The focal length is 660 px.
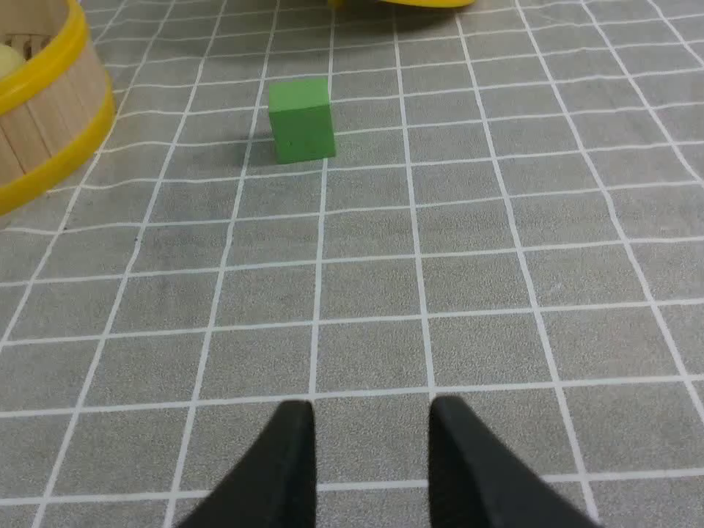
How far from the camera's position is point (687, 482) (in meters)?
0.233

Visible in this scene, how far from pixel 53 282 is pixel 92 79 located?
0.160 meters

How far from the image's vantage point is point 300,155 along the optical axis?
1.314ft

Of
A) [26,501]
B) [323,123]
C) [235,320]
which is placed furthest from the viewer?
[323,123]

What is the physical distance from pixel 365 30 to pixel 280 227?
0.249 m

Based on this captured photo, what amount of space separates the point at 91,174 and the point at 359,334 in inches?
8.65

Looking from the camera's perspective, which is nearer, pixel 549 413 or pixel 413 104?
pixel 549 413

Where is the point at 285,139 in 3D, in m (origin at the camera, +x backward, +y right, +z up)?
(-0.392, -0.039, 0.073)

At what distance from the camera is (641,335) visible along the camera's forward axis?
0.929 ft

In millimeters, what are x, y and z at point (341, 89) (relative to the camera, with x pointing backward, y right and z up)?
(-467, -7, 122)

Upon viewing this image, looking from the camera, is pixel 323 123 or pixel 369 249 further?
pixel 323 123

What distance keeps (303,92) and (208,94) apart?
0.375 ft

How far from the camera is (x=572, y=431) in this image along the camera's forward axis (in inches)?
9.91

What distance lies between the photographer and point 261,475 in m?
0.087

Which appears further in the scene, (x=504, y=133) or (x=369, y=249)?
(x=504, y=133)

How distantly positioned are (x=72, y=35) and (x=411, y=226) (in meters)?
0.244

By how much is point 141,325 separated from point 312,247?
9.3 centimetres

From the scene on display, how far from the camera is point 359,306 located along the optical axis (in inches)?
12.17

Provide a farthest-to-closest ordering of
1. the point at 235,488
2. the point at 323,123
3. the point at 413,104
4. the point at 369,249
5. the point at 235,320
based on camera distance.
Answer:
the point at 413,104 > the point at 323,123 > the point at 369,249 > the point at 235,320 > the point at 235,488

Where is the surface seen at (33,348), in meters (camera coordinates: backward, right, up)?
(-0.307, -0.148, -0.039)

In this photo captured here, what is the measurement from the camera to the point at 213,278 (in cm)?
33.2

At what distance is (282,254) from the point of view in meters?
0.341

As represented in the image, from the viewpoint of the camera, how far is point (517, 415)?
25.9cm
